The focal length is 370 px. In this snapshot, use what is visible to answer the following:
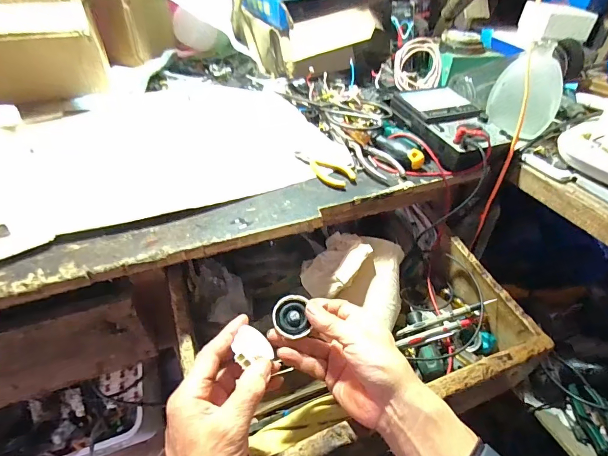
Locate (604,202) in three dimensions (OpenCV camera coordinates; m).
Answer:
(0.367, -0.031, 0.429)

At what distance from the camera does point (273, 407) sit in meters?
0.43

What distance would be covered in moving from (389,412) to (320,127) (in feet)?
1.34

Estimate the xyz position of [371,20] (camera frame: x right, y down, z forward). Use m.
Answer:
(0.123, -0.374, 0.654)

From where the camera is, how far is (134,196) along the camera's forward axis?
1.537 feet

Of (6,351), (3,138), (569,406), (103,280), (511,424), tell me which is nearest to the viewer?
(103,280)

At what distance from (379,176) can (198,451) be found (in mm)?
363

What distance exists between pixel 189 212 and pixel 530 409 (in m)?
0.67

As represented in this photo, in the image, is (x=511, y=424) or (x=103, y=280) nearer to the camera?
(x=103, y=280)

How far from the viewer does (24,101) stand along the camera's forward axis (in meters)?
0.64

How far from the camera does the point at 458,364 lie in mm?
456

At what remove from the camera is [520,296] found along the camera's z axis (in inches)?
28.20

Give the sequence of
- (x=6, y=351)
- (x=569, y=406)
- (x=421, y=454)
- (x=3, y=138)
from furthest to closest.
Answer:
(x=569, y=406), (x=3, y=138), (x=6, y=351), (x=421, y=454)

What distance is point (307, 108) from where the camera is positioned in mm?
595

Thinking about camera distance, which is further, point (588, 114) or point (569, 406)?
point (569, 406)

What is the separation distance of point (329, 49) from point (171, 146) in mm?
338

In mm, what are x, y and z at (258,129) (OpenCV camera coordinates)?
(-68, -151, 563)

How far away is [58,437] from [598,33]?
4.725 feet

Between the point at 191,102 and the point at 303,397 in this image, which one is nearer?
the point at 303,397

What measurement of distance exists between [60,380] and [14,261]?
0.623 feet

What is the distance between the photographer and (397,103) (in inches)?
21.61

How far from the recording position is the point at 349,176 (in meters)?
0.48

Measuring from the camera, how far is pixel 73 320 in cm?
42.7
